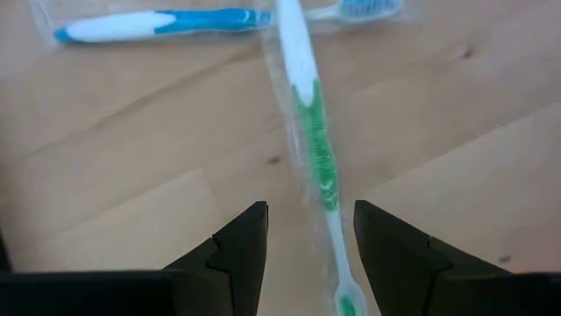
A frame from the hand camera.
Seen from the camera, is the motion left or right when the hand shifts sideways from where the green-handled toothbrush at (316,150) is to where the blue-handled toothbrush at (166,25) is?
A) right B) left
B
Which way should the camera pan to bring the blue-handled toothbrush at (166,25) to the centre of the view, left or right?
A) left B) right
A
